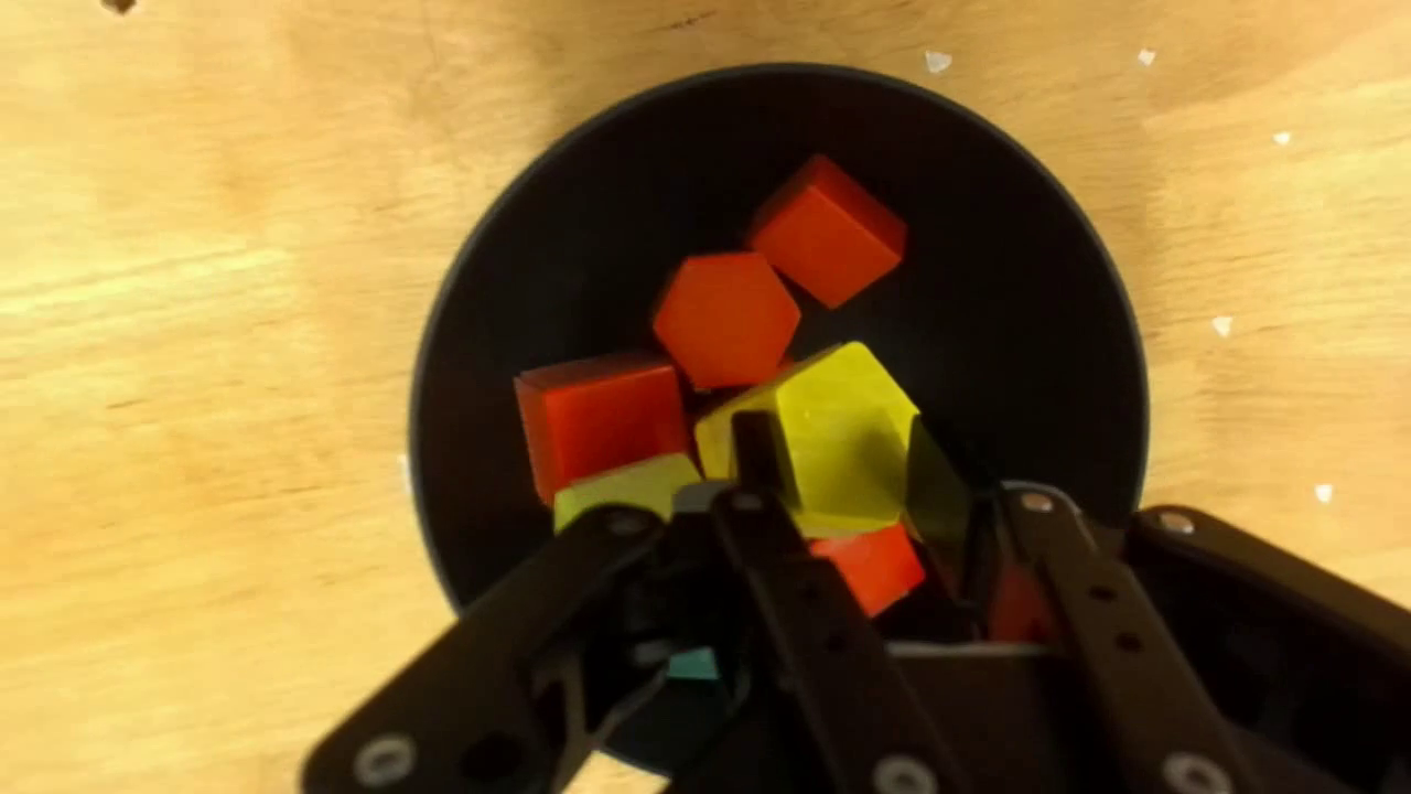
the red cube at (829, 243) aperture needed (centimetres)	3.5
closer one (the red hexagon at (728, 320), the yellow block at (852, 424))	yellow block
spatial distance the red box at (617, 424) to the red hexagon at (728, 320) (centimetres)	4.0
